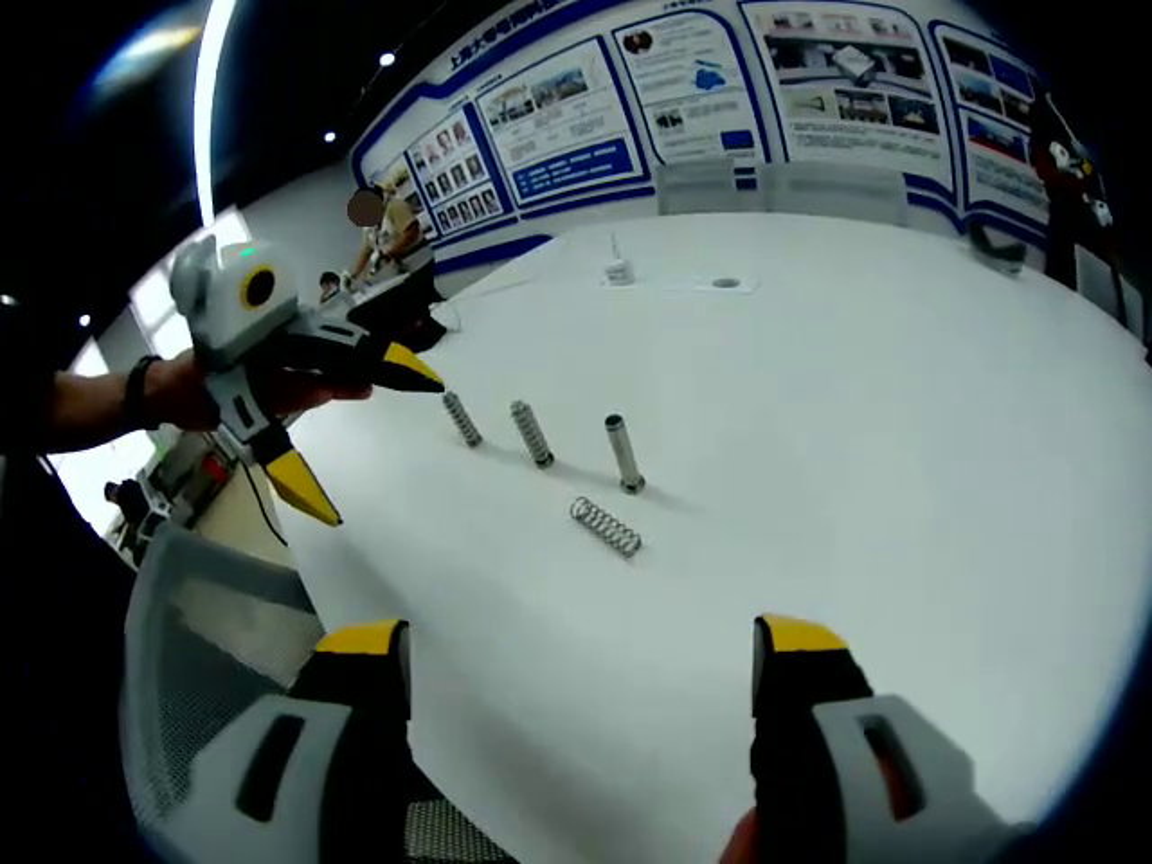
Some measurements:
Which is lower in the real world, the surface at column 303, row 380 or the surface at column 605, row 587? It's the surface at column 605, row 587.
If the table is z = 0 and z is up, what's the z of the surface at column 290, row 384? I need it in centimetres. Its height is 15.1 centimeters.
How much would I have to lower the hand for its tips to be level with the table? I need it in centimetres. I'd estimate 6.7 centimeters.
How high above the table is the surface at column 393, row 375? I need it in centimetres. It's 11.7 centimeters up.
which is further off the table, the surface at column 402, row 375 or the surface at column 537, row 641 The surface at column 402, row 375 is higher.
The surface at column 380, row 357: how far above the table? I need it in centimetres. It's 13.2 centimeters up.
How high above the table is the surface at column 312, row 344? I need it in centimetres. It's 16.5 centimeters up.
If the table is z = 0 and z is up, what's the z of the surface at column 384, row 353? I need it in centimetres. It's 13.3 centimeters up.
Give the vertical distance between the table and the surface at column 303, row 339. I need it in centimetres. Its height is 17.2 centimeters.
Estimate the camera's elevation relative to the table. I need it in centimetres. The camera is at 19.2 centimeters.
